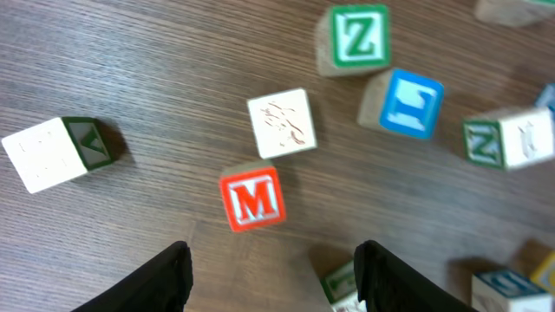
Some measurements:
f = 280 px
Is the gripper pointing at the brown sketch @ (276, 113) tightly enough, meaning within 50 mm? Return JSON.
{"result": true}
